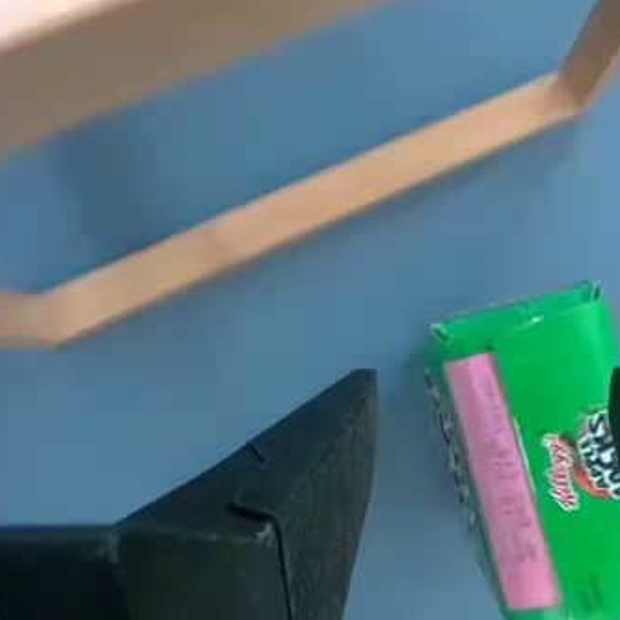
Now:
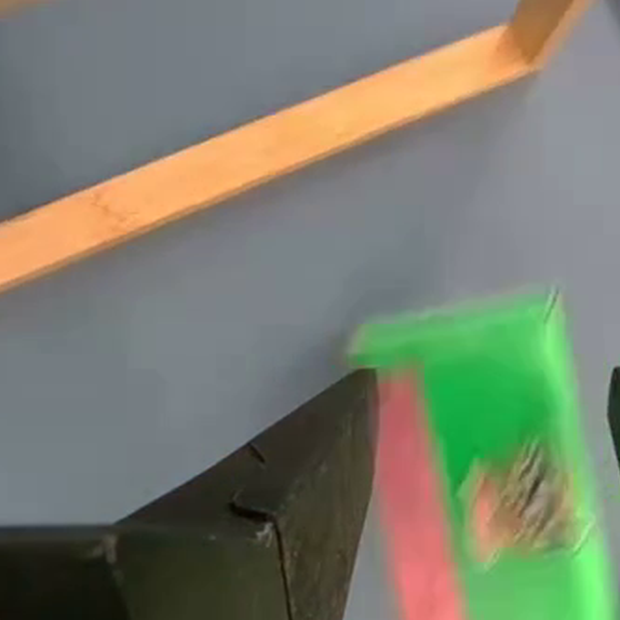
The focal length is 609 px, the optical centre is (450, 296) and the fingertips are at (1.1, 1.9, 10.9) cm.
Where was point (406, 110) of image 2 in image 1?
[472, 149]
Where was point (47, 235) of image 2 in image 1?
[164, 266]
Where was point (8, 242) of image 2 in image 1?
[133, 273]
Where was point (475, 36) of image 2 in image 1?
[531, 82]
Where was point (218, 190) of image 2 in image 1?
[309, 224]
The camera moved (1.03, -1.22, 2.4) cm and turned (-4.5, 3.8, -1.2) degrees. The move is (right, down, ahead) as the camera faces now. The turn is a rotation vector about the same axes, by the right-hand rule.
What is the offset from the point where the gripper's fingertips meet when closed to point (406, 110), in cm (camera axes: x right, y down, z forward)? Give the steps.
In image 1: (472, 149)
Lens distortion: small
Corrected for the turn = (472, 149) rotated by (4.5, -3.8, 1.2) degrees = (435, 97)
Parallax in x = 435 - 406 = 29 px
Pixels from centre = 435 - 450 = -15 px
Depth = (focal length * move right - pixels from centre * move ahead) / parallax = (609 * 1.03 - (-15) * 2.4) / 29 = (627.27 - (-36)) / 29 = 663.27 / 29 = 22.9 cm
Right of the camera = (x - centre x) * depth / focal length = (406 - 450) * 22.9 / 609 = -1.7 cm
Down from the camera = (y - centre y) * depth / focal length = (110 - 296) * 22.9 / 609 = -7.0 cm
Offset = (right, down, depth) - fingertips = (-1.7, -7.0, 22.9) - (1.1, 1.9, 10.9) = (-2.8, -8.9, 12.0) cm
Is that point where the fingertips would close? no
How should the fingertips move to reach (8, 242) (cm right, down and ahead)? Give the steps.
In image 1: (133, 273)
Lens distortion: small
Corrected for the turn = (133, 273) rotated by (4.5, -3.8, 1.2) degrees = (78, 216)
Parallax in x = 78 - 8 = 70 px
Pixels from centre = 78 - 450 = -372 px
Depth = (focal length * move right - pixels from centre * move ahead) / parallax = (609 * 1.03 - (-372) * 2.4) / 70 = (627.27 - (-892.8)) / 70 = 1520.07 / 70 = 21.7 cm
Right of the camera: about -16.0 cm
Down from the camera: about -1.9 cm
Offset = (right, down, depth) - fingertips = (-16.0, -1.9, 21.7) - (1.1, 1.9, 10.9) = (-17.1, -3.8, 10.8) cm
Is that point where the fingertips would close? no
